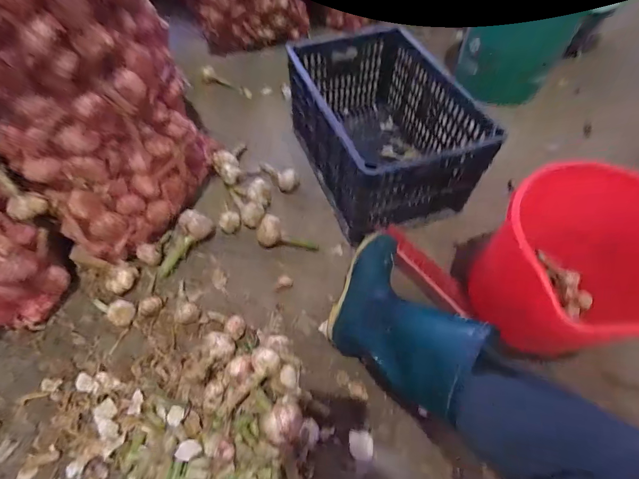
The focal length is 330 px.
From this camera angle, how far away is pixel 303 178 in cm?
75.6

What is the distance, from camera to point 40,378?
0.557 m

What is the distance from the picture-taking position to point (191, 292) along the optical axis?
2.105 ft

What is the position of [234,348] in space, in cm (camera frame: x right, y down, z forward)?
(-14.9, 19.1, 57.3)

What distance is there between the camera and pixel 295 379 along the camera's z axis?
543 mm

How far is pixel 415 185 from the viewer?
0.626 m

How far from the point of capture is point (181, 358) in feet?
1.880

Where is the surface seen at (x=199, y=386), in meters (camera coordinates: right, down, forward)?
(-0.199, 0.244, 0.538)

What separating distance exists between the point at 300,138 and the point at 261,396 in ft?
2.084

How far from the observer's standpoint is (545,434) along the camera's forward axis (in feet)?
1.209

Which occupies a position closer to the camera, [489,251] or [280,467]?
[280,467]

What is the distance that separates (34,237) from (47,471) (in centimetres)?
36.7

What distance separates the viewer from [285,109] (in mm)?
951

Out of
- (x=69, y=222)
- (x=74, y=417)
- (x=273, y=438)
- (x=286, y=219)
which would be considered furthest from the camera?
(x=286, y=219)

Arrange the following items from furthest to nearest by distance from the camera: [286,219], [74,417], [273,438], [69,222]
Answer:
[286,219] > [69,222] > [74,417] > [273,438]

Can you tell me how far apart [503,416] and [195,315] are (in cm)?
51.4

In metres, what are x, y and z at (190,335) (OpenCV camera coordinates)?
(-0.236, 0.177, 0.597)

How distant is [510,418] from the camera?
1.360 feet

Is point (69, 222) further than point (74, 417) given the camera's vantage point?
Yes

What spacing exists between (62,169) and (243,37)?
2.540ft

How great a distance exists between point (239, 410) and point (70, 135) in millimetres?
522

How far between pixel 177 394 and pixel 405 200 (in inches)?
21.29

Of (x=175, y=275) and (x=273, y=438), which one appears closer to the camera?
(x=273, y=438)
